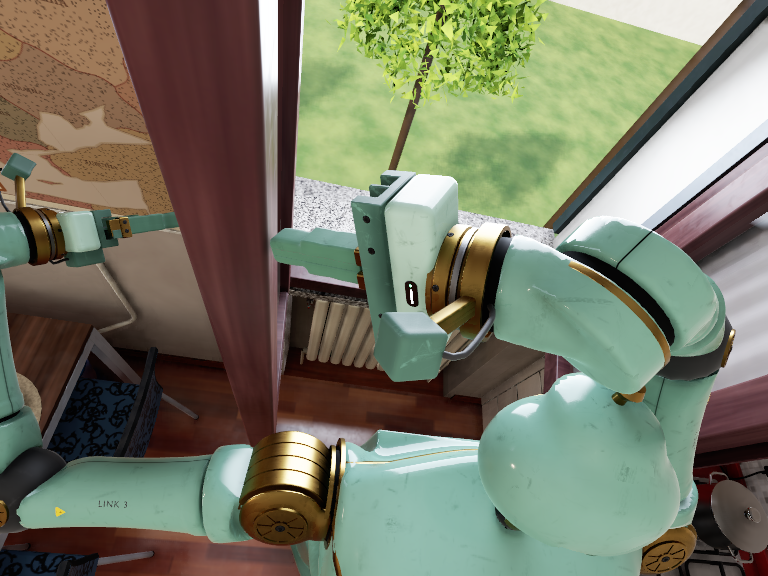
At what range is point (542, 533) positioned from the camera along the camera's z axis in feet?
1.105

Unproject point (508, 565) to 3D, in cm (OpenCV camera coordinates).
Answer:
(12.8, 28.5, 43.6)

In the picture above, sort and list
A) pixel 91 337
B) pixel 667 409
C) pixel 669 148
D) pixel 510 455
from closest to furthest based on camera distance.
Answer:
pixel 510 455 → pixel 667 409 → pixel 669 148 → pixel 91 337

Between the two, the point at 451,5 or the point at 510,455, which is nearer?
the point at 510,455

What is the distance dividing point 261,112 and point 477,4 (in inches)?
256.86

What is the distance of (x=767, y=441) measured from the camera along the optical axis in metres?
0.677

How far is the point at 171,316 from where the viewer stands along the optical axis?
66.65 inches

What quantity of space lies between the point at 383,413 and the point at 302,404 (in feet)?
1.397

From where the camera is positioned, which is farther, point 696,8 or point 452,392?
point 696,8

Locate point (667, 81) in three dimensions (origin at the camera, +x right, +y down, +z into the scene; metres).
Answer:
(11.592, -8.444, 17.364)

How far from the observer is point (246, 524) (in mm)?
470

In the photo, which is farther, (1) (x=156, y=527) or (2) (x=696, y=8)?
(2) (x=696, y=8)

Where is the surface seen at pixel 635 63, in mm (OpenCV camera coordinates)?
(10377, -9263, 17522)

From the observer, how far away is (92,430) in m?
1.527

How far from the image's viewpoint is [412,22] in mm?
6114

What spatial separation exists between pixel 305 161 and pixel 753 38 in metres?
10.788

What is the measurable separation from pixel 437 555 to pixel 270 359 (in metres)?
0.280

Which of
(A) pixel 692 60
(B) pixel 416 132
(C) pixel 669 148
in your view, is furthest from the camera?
(B) pixel 416 132

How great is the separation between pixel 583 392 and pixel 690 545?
1.251ft

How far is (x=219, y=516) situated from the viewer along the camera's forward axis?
0.461m

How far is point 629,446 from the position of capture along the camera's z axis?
0.321m

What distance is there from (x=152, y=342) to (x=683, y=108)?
7.144ft

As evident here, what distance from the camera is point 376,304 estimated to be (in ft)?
0.895
